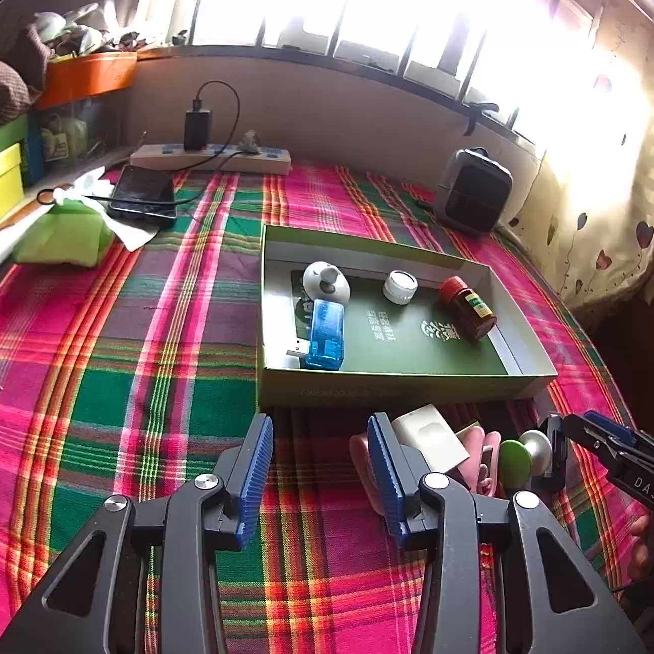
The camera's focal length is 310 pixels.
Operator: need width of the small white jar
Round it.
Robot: That'd be about 3cm.
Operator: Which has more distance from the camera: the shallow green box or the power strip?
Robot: That would be the power strip.
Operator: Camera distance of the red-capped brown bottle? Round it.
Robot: Maybe 25cm.
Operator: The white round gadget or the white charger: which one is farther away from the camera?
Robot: The more distant is the white round gadget.
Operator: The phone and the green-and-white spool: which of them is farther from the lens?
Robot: Probably the phone.
